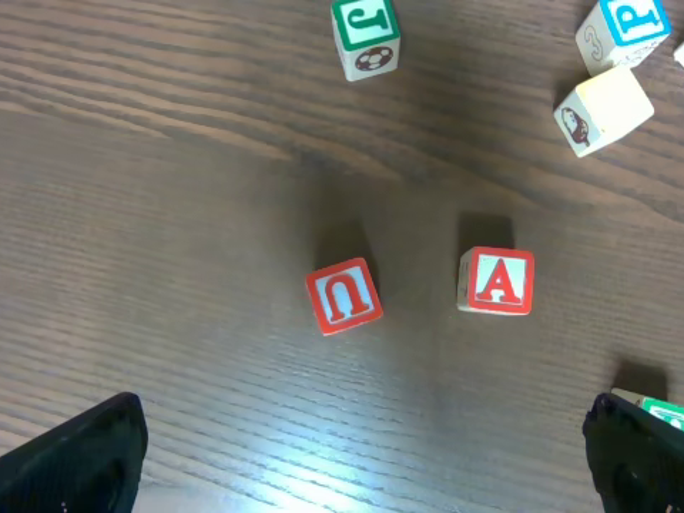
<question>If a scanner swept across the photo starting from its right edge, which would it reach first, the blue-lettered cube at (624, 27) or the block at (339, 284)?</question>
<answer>the blue-lettered cube</answer>
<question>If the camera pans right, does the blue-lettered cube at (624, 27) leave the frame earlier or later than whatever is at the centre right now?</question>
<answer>later</answer>
